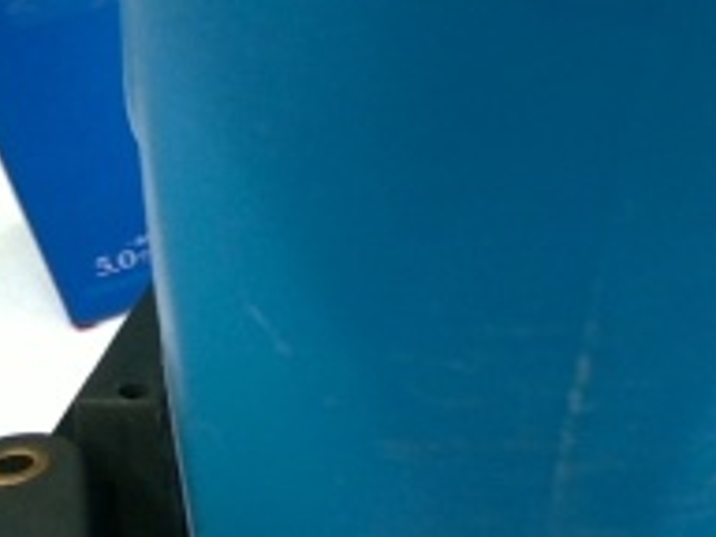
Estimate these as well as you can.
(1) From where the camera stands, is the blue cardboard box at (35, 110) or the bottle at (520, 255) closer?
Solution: bottle
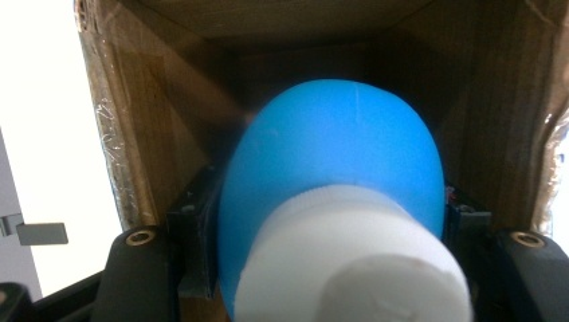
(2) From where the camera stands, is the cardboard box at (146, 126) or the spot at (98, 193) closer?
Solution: cardboard box at (146, 126)
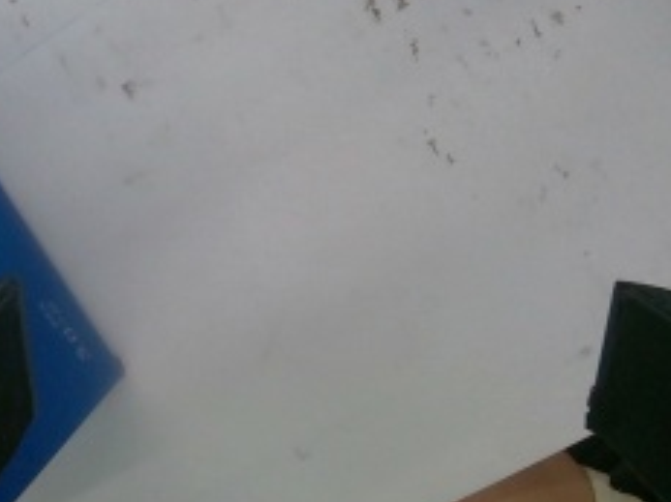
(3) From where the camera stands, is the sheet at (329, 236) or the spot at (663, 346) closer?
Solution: spot at (663, 346)
